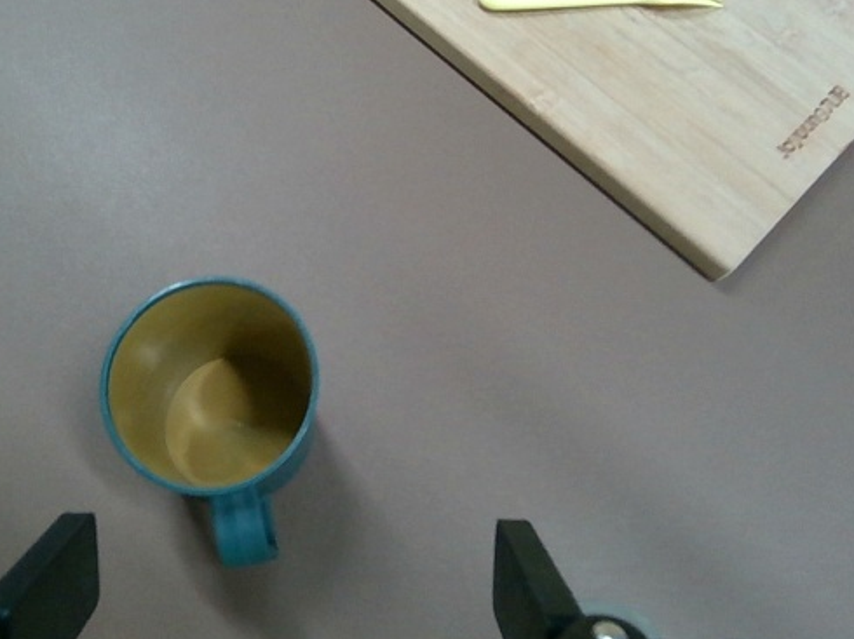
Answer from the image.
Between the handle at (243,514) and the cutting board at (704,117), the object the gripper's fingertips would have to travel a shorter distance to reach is the handle.
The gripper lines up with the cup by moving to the left.
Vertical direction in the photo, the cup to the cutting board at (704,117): up.
